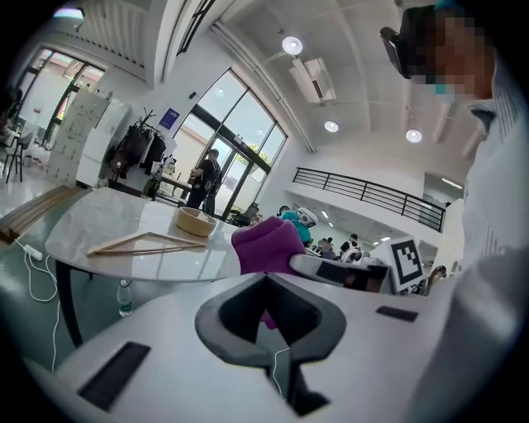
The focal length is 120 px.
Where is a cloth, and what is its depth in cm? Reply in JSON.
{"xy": [267, 244], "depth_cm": 18.1}
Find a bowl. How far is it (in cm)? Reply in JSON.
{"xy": [197, 222], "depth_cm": 57.5}
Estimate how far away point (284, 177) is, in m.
5.254
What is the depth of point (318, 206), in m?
5.362
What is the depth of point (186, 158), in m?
2.931
